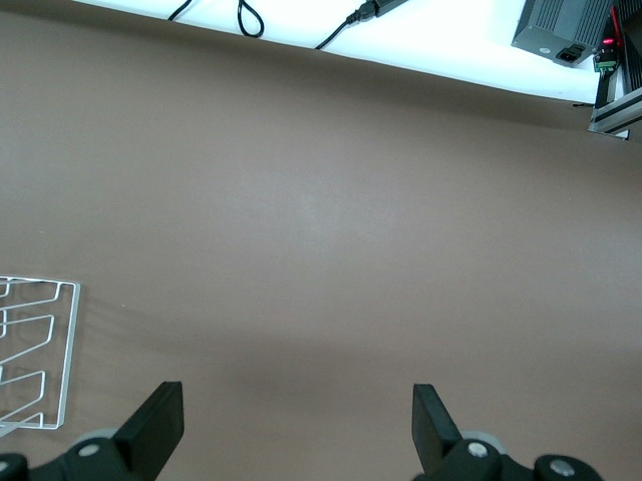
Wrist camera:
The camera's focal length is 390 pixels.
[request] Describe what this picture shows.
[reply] Two black gripper fingers reach in from the bottom over a plain brownish surface, with part of a white wire rack at the left and black cables and grey electronic equipment along the top.
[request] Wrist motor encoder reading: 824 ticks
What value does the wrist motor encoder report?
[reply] 824 ticks
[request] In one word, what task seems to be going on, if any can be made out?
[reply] Unclear
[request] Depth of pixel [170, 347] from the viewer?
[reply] From the lens, pixel [170, 347] is about 615 mm away.
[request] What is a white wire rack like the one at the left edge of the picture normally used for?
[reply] It is normally used for holding or organizing items such as dishes.
